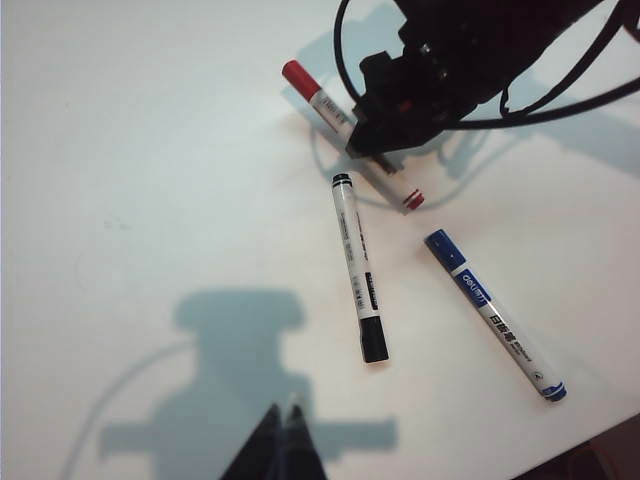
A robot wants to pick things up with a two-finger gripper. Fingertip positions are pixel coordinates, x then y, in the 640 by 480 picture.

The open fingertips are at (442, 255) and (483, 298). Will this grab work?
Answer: No

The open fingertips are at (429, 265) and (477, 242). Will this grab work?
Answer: No

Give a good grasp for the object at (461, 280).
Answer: [[471, 327], [511, 298]]

